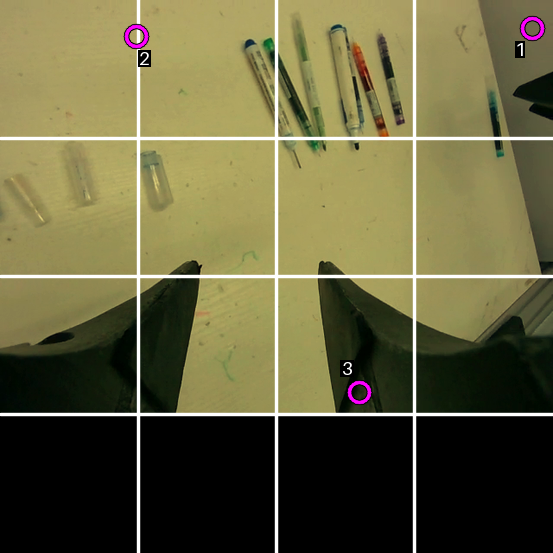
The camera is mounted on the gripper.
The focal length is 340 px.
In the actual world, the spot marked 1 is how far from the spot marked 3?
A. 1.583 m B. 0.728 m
B. 0.728 m
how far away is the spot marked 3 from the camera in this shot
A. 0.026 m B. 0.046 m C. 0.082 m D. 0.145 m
C. 0.082 m
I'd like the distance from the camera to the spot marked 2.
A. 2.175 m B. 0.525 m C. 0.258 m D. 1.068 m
C. 0.258 m
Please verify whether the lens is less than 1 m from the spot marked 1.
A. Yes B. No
A. Yes
